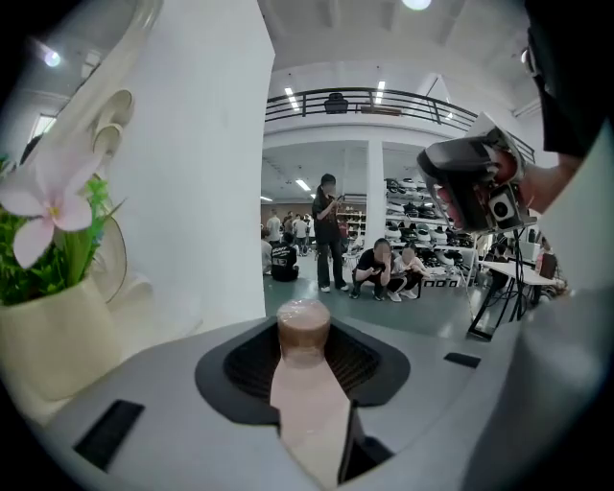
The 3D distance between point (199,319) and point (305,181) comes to 4630 millimetres.
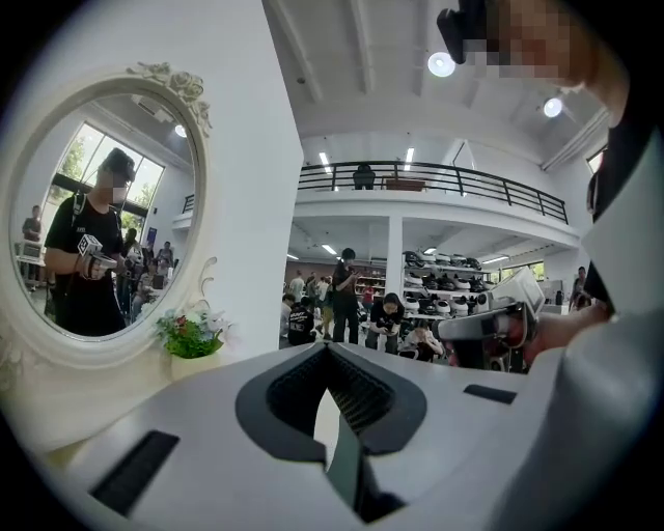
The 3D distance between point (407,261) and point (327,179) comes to 2417 millimetres.
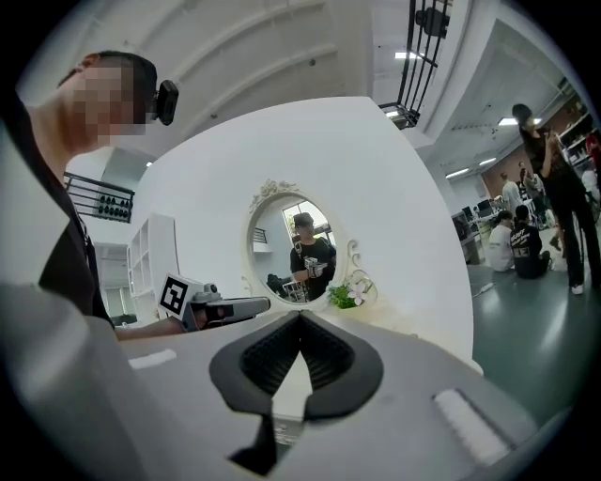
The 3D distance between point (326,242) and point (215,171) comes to 1016 millimetres.
